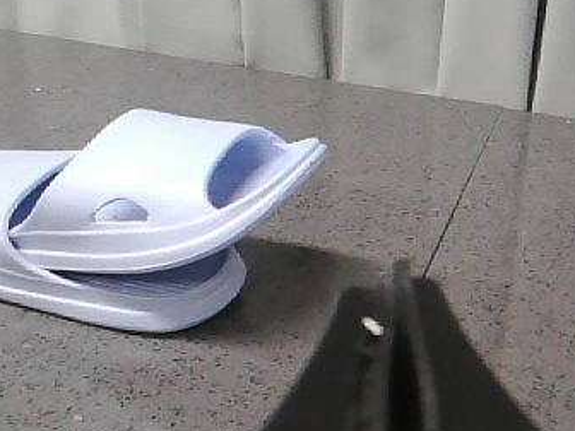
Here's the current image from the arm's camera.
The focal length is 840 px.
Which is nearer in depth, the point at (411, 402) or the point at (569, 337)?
The point at (411, 402).

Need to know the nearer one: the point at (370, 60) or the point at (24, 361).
The point at (24, 361).

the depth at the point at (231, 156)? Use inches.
18.0 in.

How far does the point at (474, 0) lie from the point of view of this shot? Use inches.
29.0 in.

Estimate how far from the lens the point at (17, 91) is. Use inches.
30.8 in.

